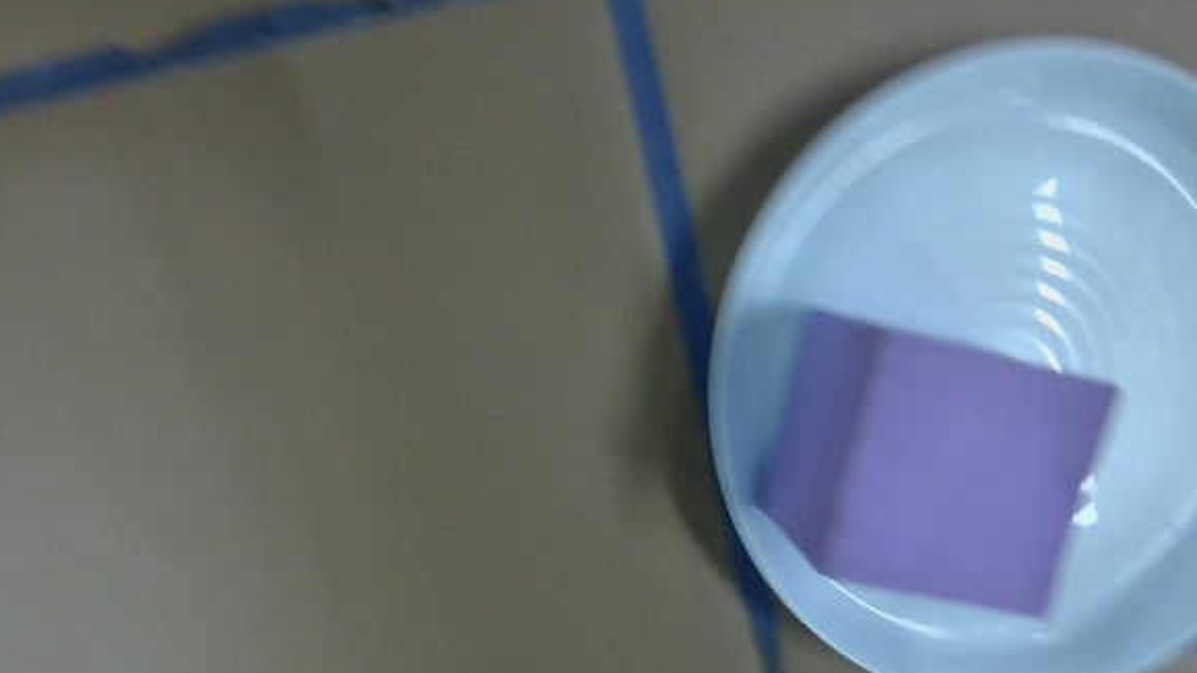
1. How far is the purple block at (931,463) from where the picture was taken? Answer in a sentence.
Seen from the camera, the purple block at (931,463) lies at a depth of 0.238 m.
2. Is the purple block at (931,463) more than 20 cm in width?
No
